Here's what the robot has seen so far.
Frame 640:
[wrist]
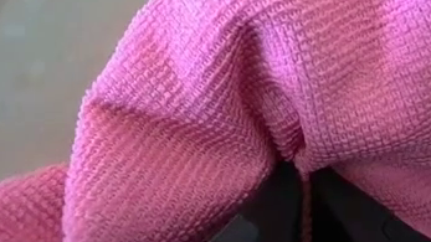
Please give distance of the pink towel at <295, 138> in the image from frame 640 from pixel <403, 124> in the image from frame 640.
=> 1.0 in.
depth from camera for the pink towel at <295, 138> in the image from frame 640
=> 3.8 in.
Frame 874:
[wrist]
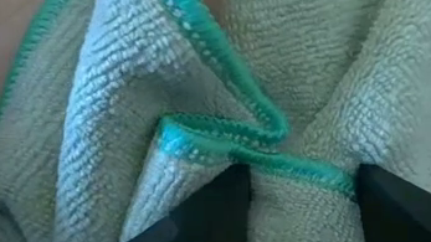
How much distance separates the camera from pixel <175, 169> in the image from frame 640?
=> 3.6 in.
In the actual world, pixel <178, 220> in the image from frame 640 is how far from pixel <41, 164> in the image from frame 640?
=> 1.6 in.
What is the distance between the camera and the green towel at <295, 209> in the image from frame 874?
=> 3.9 in.
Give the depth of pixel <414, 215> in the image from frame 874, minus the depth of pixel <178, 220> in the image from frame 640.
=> -0.8 in.
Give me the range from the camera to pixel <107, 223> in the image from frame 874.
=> 3.9 in.
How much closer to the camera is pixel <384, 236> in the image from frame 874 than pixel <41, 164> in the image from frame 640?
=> 0.9 in.
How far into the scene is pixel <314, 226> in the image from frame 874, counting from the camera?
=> 3.9 in.
